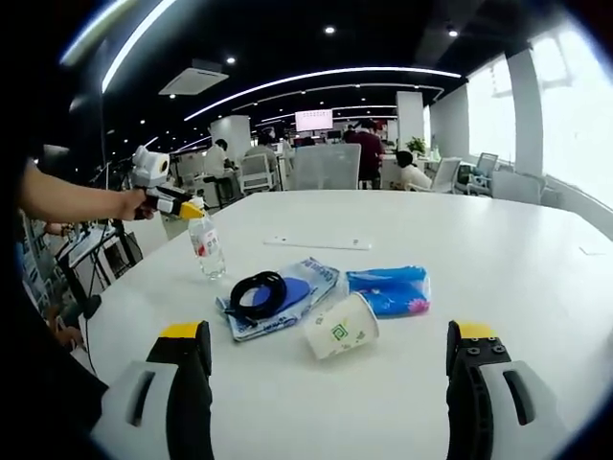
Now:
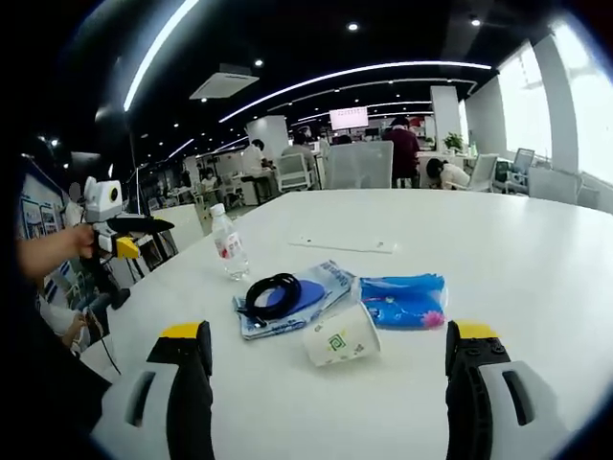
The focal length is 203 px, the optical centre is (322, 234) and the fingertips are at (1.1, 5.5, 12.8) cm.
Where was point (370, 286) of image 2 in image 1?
[356, 279]
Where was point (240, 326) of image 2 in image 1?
[230, 327]
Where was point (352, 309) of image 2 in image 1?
[348, 300]
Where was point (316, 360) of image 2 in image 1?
[319, 353]
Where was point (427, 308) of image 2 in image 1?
[412, 296]
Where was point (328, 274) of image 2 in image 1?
[310, 271]
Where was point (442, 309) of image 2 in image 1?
[426, 296]
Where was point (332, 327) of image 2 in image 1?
[334, 318]
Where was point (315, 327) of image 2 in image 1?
[315, 320]
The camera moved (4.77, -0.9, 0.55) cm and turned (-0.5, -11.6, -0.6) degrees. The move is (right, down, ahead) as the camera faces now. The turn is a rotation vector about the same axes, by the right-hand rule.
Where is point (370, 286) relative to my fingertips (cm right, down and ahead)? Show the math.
Same point in image 1: (356, 279)
Lens distortion: small
Without the rotation = (356, 279) rotated by (0.5, 11.6, 0.6) degrees = (400, 280)
Disparity in x = 400 - 370 = 30 px
Pixels from centre = 400 - 322 = 78 px
Depth = (focal length * move right - pixels from centre * move ahead) / disparity = (203 * 4.77 - 78 * 0.55) / 30 = (968.31 - 42.9) / 30 = 925.41 / 30 = 30.8 cm
Right of the camera: about 7.5 cm
Down from the camera: about 8.2 cm
Offset = (right, down, depth) - fingertips = (7.5, 8.2, 30.8) - (1.1, 5.5, 12.8) = (6.4, 2.7, 18.0) cm
Between the fingers? no
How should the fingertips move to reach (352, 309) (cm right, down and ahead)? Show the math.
Same point in image 1: (348, 300)
Lens distortion: small
Without the rotation = (348, 300) rotated by (0.5, 11.6, 0.6) degrees = (391, 302)
Disparity in x = 391 - 352 = 39 px
Pixels from centre = 391 - 322 = 69 px
Depth = (focal length * move right - pixels from centre * move ahead) / disparity = (203 * 4.77 - 69 * 0.55) / 39 = (968.31 - 37.95) / 39 = 930.36 / 39 = 23.9 cm
Right of the camera: about 3.7 cm
Down from the camera: about 9.3 cm
Offset = (right, down, depth) - fingertips = (3.7, 9.3, 23.9) - (1.1, 5.5, 12.8) = (2.6, 3.8, 11.1) cm
Between the fingers? no
